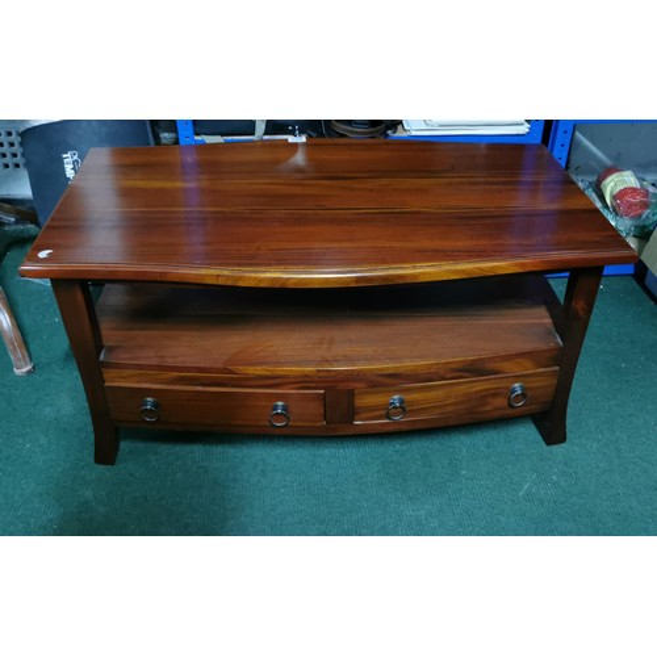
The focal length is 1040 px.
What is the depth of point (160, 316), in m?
2.02
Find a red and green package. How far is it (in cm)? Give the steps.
Position in the image: (623, 193)
Edges: (603, 171), (644, 213)
Span in pixels = sqrt((644 - 603)^2 + (213 - 171)^2) = 59 px
True span ≈ 14.3 cm
Distance = focal length * true span / span in pixels = 1040 * 14.3 / 59 = 252.1 cm
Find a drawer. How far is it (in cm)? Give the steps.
Position in the image: (216, 407)
Edges: (108, 402), (323, 410)
Span in pixels = sqrt((323 - 108)^2 + (410 - 402)^2) = 215 px
True span ≈ 40.6 cm
Distance = focal length * true span / span in pixels = 1040 * 40.6 / 215 = 196.4 cm
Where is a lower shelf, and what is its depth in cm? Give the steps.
Position in the image: (330, 355)
Edges: (101, 363), (559, 351)
Span in pixels = sqrt((559 - 101)^2 + (363 - 351)^2) = 458 px
True span ≈ 86.4 cm
Distance = focal length * true span / span in pixels = 1040 * 86.4 / 458 = 196.2 cm
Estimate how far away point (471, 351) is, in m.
1.94
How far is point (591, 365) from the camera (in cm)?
232.9
